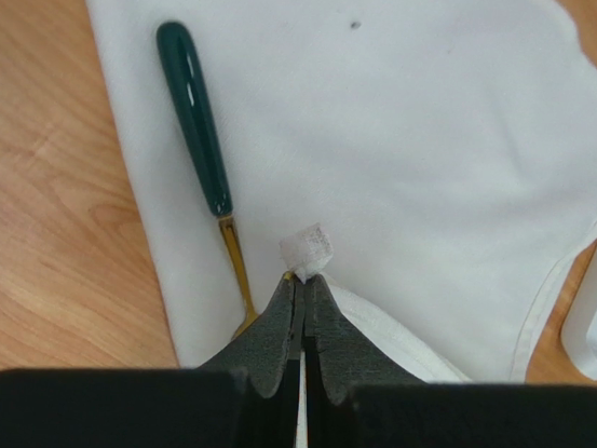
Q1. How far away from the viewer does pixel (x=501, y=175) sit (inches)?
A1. 11.1 inches

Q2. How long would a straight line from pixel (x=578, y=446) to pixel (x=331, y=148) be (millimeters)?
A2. 215 millimeters

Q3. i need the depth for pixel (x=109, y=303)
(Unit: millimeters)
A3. 209 millimeters

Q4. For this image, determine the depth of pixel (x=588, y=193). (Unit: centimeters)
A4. 30.9 centimeters

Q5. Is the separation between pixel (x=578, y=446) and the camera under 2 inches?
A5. yes

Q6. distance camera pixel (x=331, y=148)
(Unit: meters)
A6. 0.238 meters

